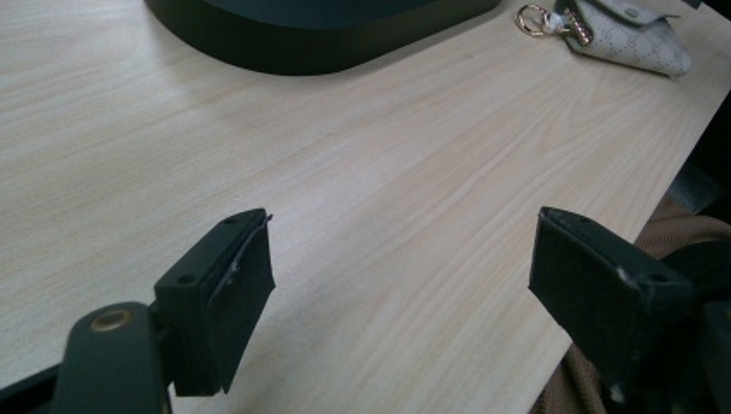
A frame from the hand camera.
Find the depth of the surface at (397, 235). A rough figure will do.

About 17cm

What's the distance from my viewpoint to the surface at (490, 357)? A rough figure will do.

About 15cm

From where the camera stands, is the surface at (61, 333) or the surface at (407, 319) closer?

The surface at (61, 333)

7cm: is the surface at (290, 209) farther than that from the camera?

Yes

